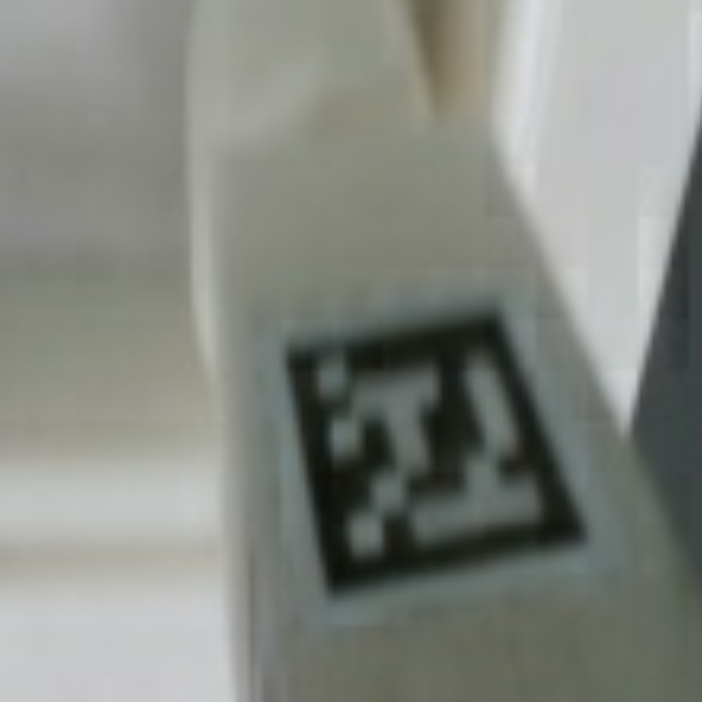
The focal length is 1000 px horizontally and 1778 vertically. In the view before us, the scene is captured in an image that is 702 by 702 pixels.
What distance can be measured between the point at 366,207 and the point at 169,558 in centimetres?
5.7

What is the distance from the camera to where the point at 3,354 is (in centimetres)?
14.2

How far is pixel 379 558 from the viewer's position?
7.7 centimetres

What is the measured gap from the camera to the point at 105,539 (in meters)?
0.14

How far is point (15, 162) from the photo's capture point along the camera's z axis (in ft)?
0.49

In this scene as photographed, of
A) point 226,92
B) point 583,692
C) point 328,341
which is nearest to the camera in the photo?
point 583,692

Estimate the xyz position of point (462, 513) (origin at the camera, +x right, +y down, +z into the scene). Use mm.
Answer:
(9, 7, 80)

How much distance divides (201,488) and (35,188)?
0.123 ft

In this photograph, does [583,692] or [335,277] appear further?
[335,277]

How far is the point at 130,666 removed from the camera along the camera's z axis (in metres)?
0.15

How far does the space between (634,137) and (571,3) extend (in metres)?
0.01

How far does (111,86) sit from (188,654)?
0.05 m

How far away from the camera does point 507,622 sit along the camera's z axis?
0.241ft

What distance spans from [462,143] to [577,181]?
2.6 centimetres

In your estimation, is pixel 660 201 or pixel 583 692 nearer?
pixel 583 692

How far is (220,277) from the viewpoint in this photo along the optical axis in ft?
0.33

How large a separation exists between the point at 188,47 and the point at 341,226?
0.160ft

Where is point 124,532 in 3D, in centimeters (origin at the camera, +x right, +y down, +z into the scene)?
(-3.3, 1.5, 14.4)

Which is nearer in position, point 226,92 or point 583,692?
point 583,692

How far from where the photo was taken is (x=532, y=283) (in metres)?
0.10

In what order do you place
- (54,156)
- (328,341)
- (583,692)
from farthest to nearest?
1. (54,156)
2. (328,341)
3. (583,692)

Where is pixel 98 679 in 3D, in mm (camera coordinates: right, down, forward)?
(-39, 29, 153)

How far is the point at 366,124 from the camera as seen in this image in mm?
119
